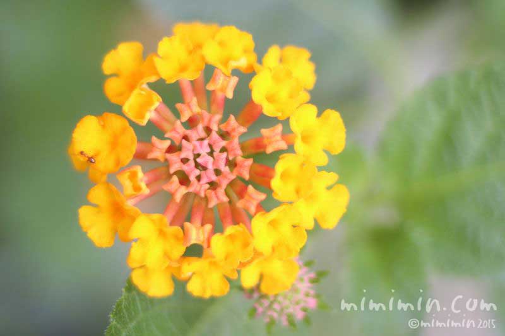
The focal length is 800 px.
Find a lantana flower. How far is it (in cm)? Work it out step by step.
Position in the image: (210, 164)
Endpoints: (174, 28), (244, 287)
Size in the image = sqrt((244 - 174)^2 + (287 - 28)^2) = 268 px
Physical size ≈ 3.1 cm
Distance = focal length * physical size / size in the image = 800 * 3.1 / 268 = 9.3 cm
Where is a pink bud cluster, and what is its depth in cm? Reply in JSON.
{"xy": [287, 301], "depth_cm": 10.3}
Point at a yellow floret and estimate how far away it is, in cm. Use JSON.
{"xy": [102, 145], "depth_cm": 9.3}
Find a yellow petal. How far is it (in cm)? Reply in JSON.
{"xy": [153, 281], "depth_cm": 9.2}
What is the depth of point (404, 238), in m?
0.124
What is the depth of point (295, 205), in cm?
9.2
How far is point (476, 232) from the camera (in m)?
0.117
